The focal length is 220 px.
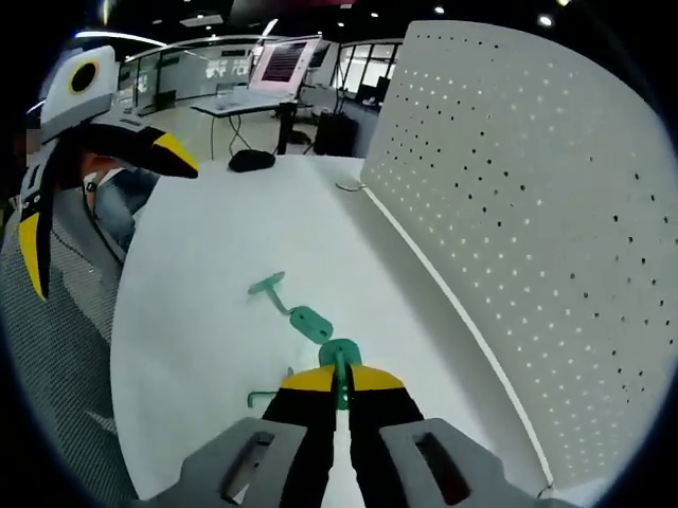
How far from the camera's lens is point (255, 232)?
29.1cm

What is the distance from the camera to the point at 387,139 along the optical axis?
35.0 centimetres

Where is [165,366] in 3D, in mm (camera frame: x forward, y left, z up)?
(143, 165, -98)

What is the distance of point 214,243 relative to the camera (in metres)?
0.259

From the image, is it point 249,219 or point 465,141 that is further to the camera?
point 249,219

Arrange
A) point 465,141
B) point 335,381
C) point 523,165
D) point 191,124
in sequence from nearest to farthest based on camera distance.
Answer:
point 335,381
point 523,165
point 465,141
point 191,124

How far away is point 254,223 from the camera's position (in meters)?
0.302

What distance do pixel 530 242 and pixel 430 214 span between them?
6.03 inches

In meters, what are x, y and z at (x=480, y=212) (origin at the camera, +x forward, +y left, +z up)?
(0.226, -0.164, 0.059)

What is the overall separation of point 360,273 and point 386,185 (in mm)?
188

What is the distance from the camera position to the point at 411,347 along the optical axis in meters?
0.225

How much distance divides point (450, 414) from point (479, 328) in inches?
4.77

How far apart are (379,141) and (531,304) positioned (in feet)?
1.185

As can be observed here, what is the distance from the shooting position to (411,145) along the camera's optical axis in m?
0.303

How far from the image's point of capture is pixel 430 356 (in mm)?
222

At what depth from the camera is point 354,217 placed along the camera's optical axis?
368mm

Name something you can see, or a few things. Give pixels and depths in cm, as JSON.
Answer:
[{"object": "pegboard", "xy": [509, 233], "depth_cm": 19.6}, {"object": "white desk", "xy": [201, 316], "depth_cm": 19.0}]

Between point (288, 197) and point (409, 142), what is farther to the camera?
point (288, 197)
